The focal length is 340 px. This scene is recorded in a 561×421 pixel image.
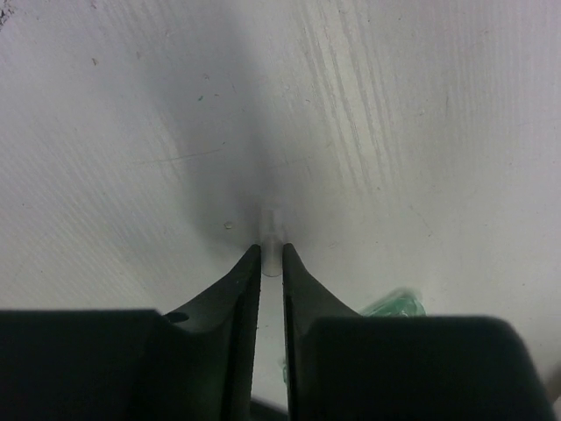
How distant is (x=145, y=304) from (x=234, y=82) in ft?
0.36

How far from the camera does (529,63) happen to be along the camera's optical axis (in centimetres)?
12.0

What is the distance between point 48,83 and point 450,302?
199 millimetres

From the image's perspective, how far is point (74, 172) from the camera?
0.411 feet

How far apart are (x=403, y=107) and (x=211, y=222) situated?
87mm

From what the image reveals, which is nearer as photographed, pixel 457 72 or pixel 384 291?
pixel 457 72

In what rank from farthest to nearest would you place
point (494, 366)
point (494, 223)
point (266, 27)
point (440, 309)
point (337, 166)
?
point (440, 309) → point (494, 223) → point (337, 166) → point (266, 27) → point (494, 366)

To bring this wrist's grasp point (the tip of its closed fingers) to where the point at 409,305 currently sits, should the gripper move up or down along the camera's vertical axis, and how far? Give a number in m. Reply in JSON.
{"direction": "down", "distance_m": 0.022}

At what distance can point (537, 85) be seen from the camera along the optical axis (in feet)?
0.41

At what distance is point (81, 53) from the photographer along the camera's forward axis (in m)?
0.11

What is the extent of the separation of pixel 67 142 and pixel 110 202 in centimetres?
2.6

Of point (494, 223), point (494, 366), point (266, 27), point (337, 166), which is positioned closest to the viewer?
point (494, 366)

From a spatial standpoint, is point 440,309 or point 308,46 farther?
point 440,309

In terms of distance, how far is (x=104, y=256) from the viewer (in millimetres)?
145

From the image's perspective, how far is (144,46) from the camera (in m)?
0.11

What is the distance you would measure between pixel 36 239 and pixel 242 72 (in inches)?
4.23

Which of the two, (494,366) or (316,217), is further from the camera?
(316,217)

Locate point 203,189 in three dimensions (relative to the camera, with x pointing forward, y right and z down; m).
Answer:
(0.134, -0.032, -0.009)

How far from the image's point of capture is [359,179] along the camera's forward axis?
0.14 metres

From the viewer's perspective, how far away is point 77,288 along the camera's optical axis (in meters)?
0.15

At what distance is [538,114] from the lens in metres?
0.13

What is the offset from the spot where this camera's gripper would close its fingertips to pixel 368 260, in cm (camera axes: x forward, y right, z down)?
(1.1, 4.7, -0.2)

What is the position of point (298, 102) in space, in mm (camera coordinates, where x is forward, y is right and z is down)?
(120, 4, -39)

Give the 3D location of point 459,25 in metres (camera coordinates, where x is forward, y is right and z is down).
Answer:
(0.112, 0.058, -0.062)

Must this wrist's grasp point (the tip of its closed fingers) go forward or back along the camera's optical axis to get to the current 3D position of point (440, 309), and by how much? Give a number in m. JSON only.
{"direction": "forward", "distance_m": 0.033}

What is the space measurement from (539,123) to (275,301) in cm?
13.5

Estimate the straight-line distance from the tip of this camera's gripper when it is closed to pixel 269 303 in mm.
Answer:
27
